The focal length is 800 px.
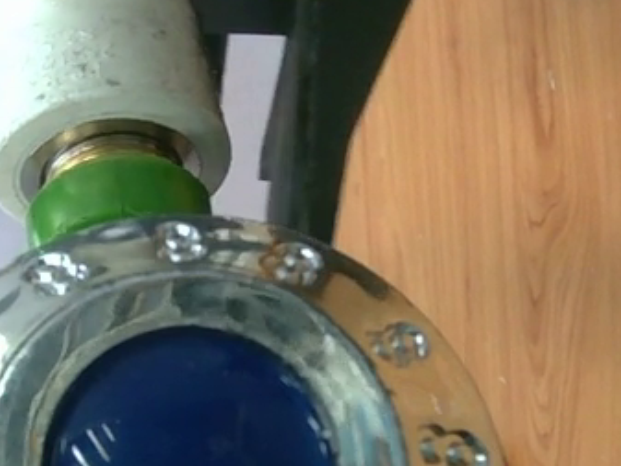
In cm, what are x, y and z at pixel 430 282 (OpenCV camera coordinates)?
(7.7, 3.4, 54.9)

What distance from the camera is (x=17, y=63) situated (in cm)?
11.5

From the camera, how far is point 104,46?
0.116 meters

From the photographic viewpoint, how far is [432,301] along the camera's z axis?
54.6 centimetres

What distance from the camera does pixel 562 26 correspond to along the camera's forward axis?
0.410 meters

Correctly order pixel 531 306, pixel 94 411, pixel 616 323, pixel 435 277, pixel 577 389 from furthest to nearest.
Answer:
pixel 435 277, pixel 531 306, pixel 577 389, pixel 616 323, pixel 94 411

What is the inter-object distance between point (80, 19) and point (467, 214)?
0.405m

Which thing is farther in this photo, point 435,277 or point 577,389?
point 435,277

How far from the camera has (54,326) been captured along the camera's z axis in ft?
0.229

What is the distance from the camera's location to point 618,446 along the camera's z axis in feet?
1.248

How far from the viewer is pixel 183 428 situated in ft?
0.213

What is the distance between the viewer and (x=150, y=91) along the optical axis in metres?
0.115

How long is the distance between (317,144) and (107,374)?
61 mm

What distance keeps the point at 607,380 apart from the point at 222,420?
0.355m

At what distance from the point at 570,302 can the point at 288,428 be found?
0.367 metres

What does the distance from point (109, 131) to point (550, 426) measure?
367mm

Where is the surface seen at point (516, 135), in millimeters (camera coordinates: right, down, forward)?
(106, -50, 449)

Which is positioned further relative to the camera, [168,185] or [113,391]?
[168,185]

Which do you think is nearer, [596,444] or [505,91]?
[596,444]

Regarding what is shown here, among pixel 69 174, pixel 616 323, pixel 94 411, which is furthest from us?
pixel 616 323

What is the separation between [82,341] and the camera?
6.9cm

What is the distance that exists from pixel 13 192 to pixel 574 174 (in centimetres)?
33.6

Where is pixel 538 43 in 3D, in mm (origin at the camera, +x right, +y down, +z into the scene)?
(110, -93, 429)
